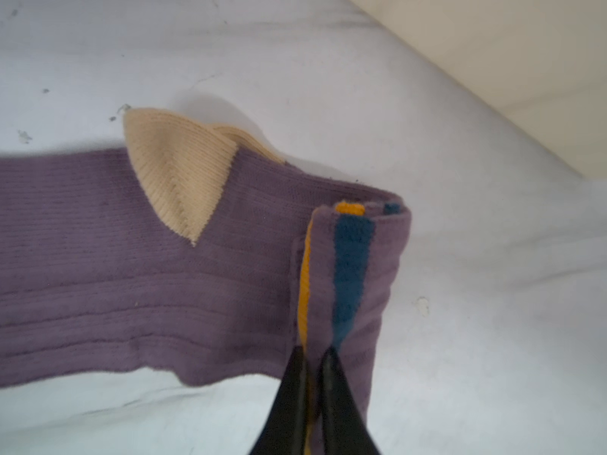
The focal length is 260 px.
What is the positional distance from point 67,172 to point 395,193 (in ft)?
0.439

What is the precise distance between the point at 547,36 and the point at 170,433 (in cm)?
20.7

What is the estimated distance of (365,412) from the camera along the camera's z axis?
10.3cm

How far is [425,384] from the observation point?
13.9 cm

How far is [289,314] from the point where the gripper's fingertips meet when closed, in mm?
20

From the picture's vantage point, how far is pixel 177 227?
0.331 ft

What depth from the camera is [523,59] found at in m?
0.084

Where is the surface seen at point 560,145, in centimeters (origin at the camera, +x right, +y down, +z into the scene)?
(12.1, -3.6, 11.3)

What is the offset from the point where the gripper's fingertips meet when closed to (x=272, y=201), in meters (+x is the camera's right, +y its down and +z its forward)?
(-0.015, -0.057, 0.008)

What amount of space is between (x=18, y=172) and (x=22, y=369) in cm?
7.5

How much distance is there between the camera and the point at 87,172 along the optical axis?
9.9 centimetres

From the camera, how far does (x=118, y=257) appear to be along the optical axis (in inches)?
4.05

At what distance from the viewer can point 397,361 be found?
0.135m

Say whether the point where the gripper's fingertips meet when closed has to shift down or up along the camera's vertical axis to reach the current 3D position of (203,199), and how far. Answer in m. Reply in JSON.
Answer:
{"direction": "up", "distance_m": 0.057}

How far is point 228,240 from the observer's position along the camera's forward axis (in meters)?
0.107

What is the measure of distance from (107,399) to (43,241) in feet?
0.232

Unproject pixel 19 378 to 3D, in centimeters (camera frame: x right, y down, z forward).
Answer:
(-11.6, 5.8, 11.1)

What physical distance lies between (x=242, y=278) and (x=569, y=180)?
172 millimetres

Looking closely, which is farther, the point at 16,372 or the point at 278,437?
the point at 16,372

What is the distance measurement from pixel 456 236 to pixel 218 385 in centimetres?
13.5

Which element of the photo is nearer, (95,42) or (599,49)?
(599,49)

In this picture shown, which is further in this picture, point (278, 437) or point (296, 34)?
point (296, 34)

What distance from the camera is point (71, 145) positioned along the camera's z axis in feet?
0.329

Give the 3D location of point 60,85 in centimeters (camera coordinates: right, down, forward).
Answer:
(-9.2, -5.0, 9.7)

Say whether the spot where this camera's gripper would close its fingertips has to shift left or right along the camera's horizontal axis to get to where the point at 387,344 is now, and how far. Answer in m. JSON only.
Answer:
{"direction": "right", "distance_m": 0.041}

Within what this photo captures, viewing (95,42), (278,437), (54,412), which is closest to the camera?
(278,437)

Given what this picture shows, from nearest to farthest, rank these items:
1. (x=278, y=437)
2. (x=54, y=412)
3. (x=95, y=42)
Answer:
(x=278, y=437) < (x=95, y=42) < (x=54, y=412)
